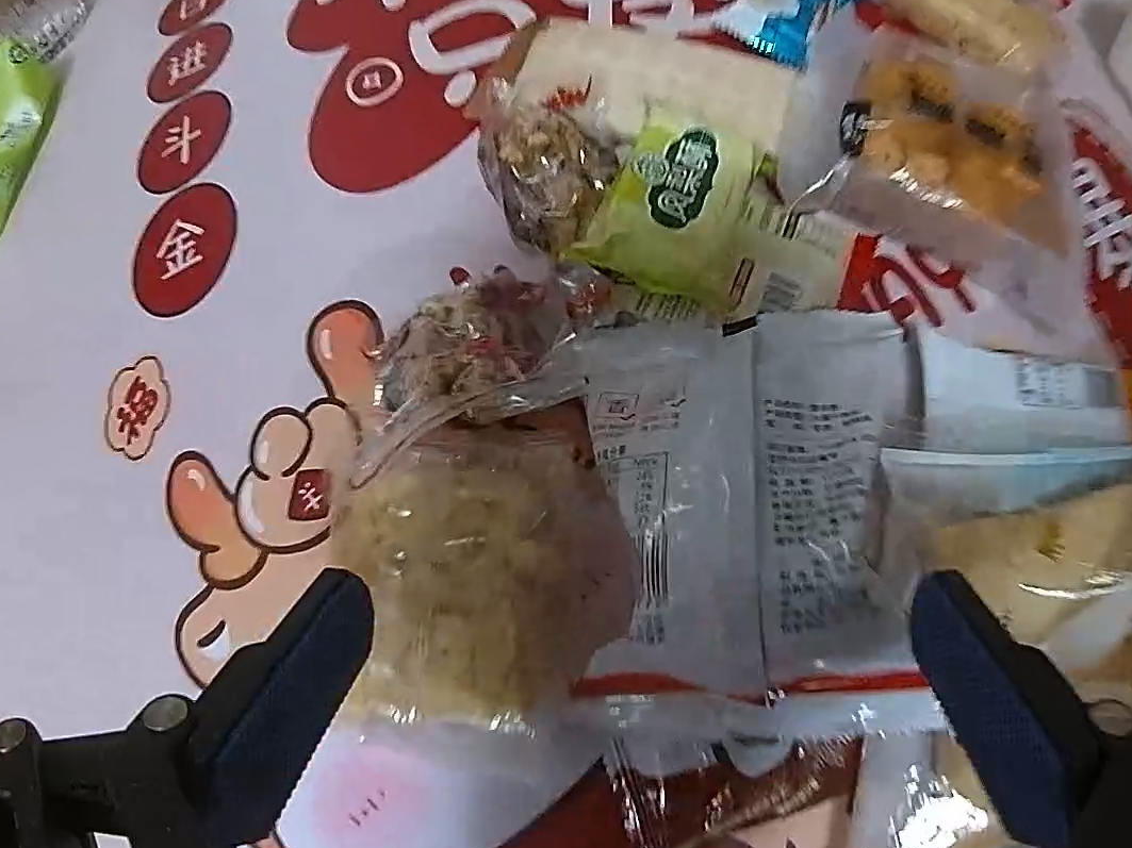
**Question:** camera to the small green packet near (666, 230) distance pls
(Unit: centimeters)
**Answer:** Somewhere near 17.7 cm.

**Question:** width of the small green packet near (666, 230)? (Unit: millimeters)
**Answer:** 38 mm wide.

